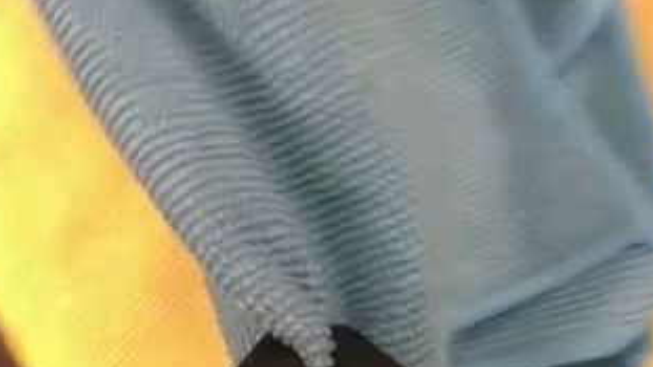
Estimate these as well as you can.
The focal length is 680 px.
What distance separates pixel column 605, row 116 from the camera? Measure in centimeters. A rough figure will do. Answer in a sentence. In camera coordinates, pixel column 605, row 116 has a depth of 16 centimeters.
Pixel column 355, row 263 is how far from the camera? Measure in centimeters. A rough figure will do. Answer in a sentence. From the viewpoint of this photo, pixel column 355, row 263 is 11 centimeters away.
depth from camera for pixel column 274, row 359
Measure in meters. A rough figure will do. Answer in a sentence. The estimated depth of pixel column 274, row 359 from the camera is 0.09 meters.
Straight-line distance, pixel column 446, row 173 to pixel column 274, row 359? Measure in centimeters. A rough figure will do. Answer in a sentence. The 3D distance between pixel column 446, row 173 and pixel column 274, row 359 comes to 7 centimeters.
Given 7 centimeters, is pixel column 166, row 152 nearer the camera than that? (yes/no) no
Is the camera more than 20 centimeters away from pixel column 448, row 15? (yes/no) no
